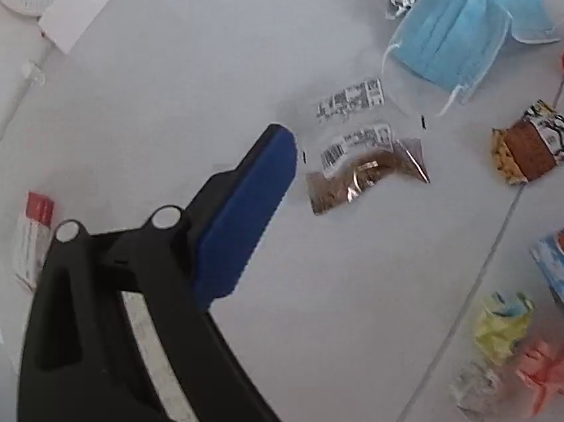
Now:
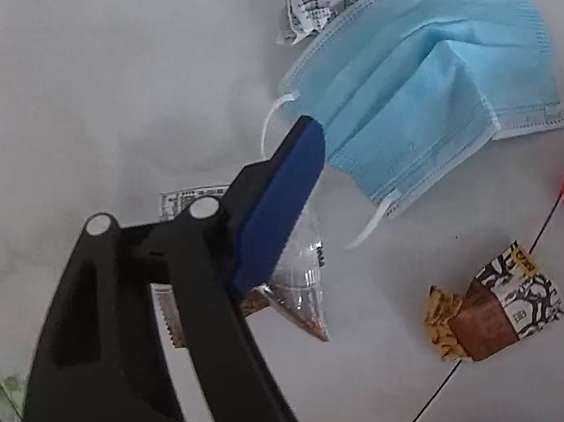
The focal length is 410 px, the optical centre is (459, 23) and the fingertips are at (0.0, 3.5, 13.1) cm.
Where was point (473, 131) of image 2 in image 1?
[502, 30]
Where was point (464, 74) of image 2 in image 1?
[493, 0]
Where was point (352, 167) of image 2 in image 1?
[436, 73]
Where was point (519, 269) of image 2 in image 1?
[545, 112]
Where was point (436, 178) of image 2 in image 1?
[486, 69]
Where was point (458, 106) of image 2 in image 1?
[493, 18]
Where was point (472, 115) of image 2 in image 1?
[502, 23]
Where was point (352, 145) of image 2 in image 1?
[435, 60]
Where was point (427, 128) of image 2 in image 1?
[477, 36]
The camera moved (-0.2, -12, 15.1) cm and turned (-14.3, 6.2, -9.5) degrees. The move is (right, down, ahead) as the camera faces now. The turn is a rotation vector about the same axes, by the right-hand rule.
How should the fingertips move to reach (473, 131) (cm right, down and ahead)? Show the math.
Same point in image 1: (502, 30)
Lens distortion: small
Without the rotation = (502, 30) rotated by (14.3, -6.2, 9.5) degrees = (465, -70)
Parallax in y = -70 - 131 = -201 px
Pixels from centre = -70 - 23 = -93 px
Depth = (focal length × move down - pixels from centre × move ahead) / parallax = (410 × (-12) - (-93) × 15.1) / (-201) = (-4920 - (-1404.3)) / (-201) = -3515.7 / (-201) = 17.5 cm
Right of the camera ≈ 0.6 cm
Down from the camera ≈ 4.8 cm
From the fingertips = (right, down, depth) - fingertips = (0.6, 4.8, 17.5) - (0.0, 3.5, 13.1) = (0.6, 1.3, 4.4) cm
Would closing now pinch that exact spot? no
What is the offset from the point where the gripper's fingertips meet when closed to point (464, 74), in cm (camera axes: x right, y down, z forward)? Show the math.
Same point in image 1: (493, 0)
Lens distortion: small
Without the rotation = (493, 0) rotated by (14.3, -6.2, 9.5) degrees = (461, -103)
Parallax in y = -103 - 74 = -177 px
Pixels from centre = -103 - 23 = -126 px
Depth = (focal length × move down - pixels from centre × move ahead) / parallax = (410 × (-12) - (-126) × 15.1) / (-177) = (-4920 - (-1902.6)) / (-177) = -3017.4 / (-177) = 17.0 cm
Right of the camera = (x - centre x) × depth / focal length = (464 - 459) × 17.0 / 410 = 0.2 cm
Down from the camera = (y - centre y) × depth / focal length = (74 - 23) × 17.0 / 410 = 2.1 cm
From the fingertips = (right, down, depth) - fingertips = (0.2, 2.1, 17.0) - (0.0, 3.5, 13.1) = (0.2, -1.4, 3.9) cm
Would closing now pinch that exact spot? no
